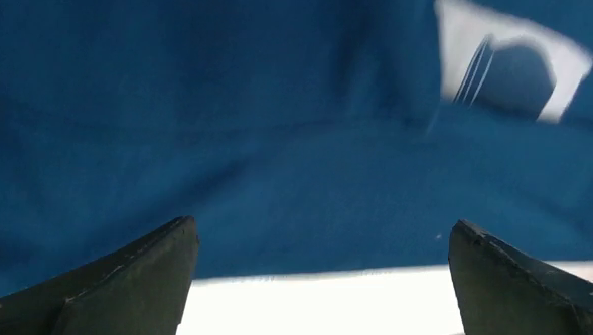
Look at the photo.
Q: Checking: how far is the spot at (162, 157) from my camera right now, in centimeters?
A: 20.1cm
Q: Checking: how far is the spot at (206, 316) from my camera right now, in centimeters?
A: 26.1cm
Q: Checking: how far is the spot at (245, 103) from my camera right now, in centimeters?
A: 20.1cm
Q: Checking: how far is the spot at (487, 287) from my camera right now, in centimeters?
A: 11.0cm
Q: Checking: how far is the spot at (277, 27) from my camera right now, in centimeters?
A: 18.8cm
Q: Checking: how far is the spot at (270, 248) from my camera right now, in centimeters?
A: 25.0cm
